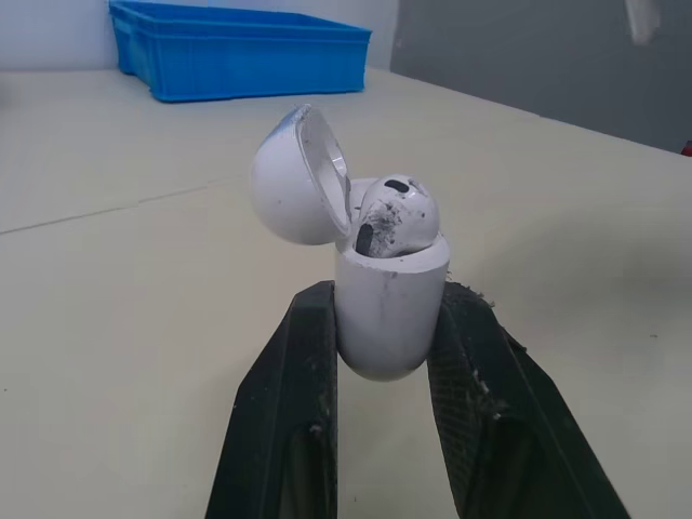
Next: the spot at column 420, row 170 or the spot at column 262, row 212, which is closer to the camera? the spot at column 262, row 212
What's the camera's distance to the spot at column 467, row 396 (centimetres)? ~6.3cm
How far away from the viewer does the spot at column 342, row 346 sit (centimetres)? ~8.0cm
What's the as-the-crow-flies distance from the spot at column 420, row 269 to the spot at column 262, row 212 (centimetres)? ~2.7cm
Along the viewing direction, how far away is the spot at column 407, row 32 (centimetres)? ~87.8cm
